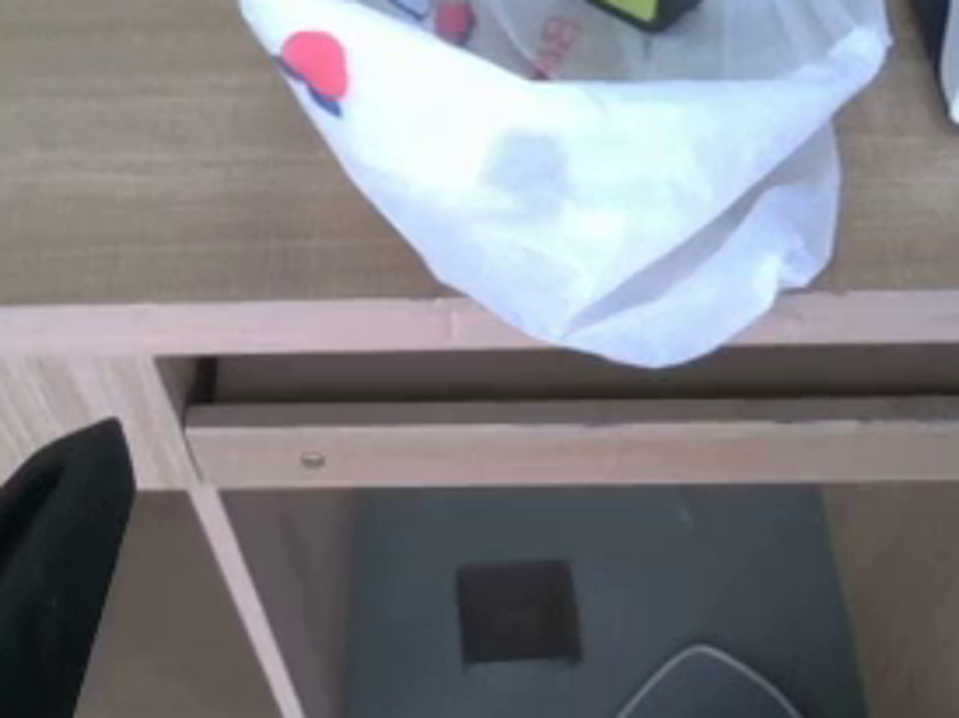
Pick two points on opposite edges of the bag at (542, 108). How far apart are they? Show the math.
Actual size: about 19.2 cm
Endpoints: (306, 108), (834, 108)
Size in the image = 834 - 306 = 528 px
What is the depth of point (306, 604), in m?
0.87
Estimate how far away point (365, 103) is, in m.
0.37
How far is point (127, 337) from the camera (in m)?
0.44
